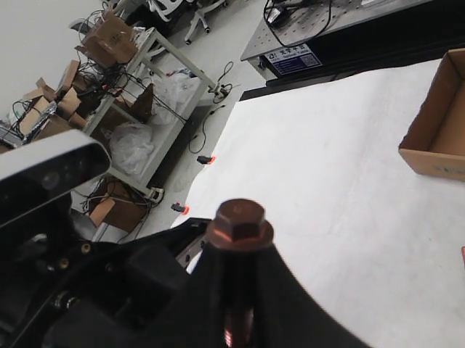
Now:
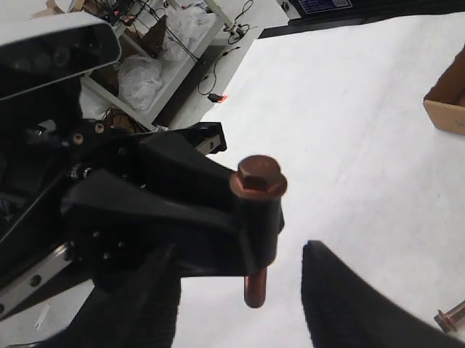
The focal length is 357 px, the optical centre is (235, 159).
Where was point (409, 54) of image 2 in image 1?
[380, 105]
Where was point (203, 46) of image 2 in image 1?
[190, 108]
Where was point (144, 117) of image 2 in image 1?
[139, 181]
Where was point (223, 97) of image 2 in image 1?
[212, 158]
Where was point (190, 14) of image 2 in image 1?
[175, 81]
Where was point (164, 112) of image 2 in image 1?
[158, 172]
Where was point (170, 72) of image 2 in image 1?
[160, 135]
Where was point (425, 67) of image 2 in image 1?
[396, 115]
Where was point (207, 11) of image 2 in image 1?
[191, 76]
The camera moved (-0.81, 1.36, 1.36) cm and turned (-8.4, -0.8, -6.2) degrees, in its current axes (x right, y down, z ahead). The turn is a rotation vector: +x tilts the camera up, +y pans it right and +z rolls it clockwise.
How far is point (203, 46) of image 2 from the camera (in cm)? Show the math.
Match in image 1: (190, 108)
Lens distortion: small
Corrected for the turn = (190, 108) rotated by (8.4, 0.8, 6.2) degrees = (202, 49)
Parallax in y = 49 − 46 = 3 px, too small to triangulate
Estimated depth ≈ 261.2 cm
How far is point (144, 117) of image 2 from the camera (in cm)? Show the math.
Match in image 1: (139, 181)
Lens distortion: small
Corrected for the turn = (139, 181) rotated by (8.4, 0.8, 6.2) degrees = (145, 118)
Parallax in x = 145 − 144 = 1 px, too small to triangulate
Estimated depth ≈ 256.8 cm
